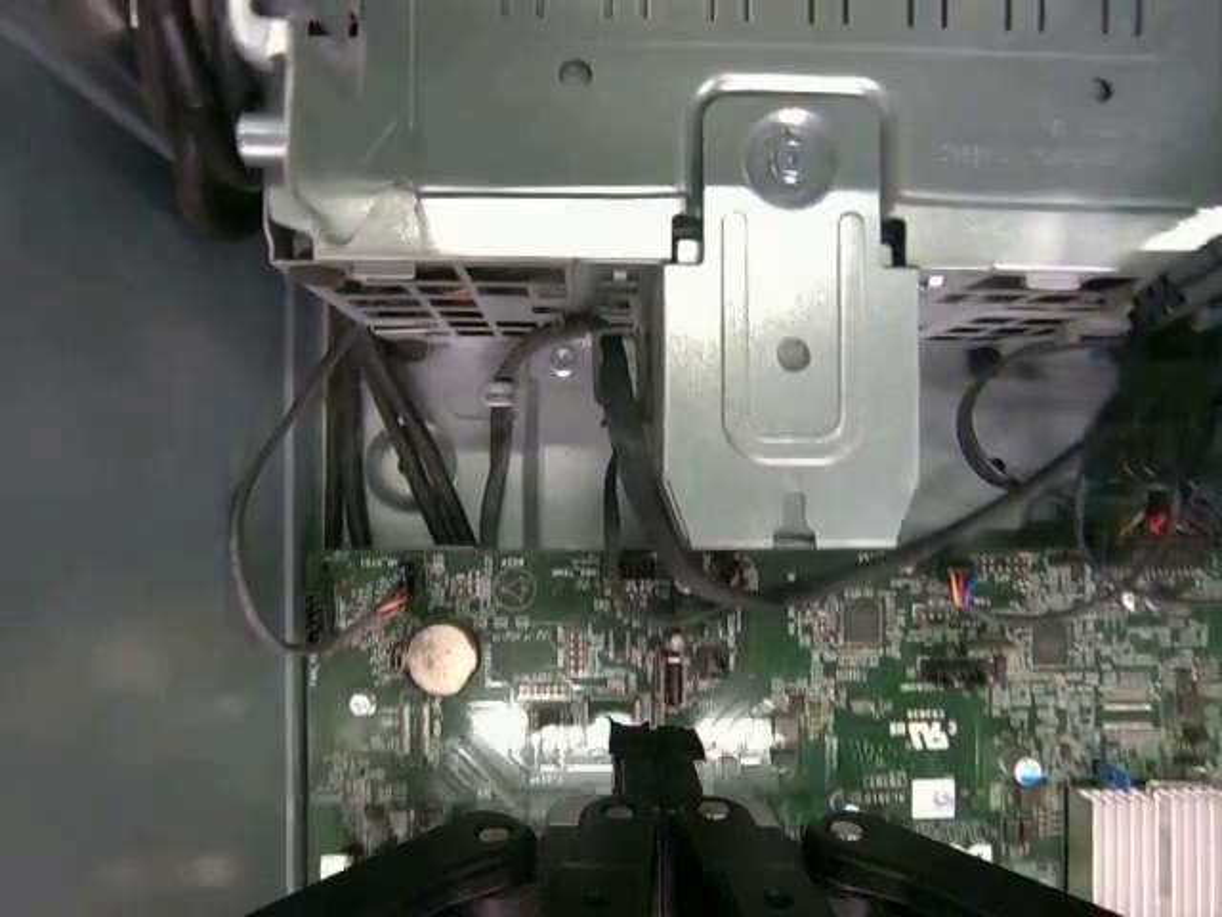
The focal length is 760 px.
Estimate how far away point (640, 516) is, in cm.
15.3
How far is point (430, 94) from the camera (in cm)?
13.9
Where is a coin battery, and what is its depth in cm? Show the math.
Location: (440, 660)
Edges: (420, 689), (461, 627)
Size in pixels = sqrt((461 - 420)^2 + (689 - 627)^2) = 74 px
Real size ≈ 2.1 cm
Distance = focal length * real size / size in pixels = 760 * 2.1 / 74 = 21.6 cm
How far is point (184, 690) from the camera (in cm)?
15.7
